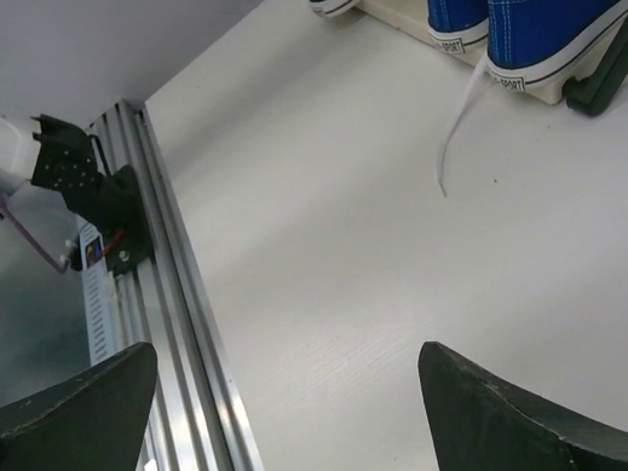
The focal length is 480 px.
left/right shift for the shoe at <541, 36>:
19 cm right
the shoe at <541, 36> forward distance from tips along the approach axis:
30 cm
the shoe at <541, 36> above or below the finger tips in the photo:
above
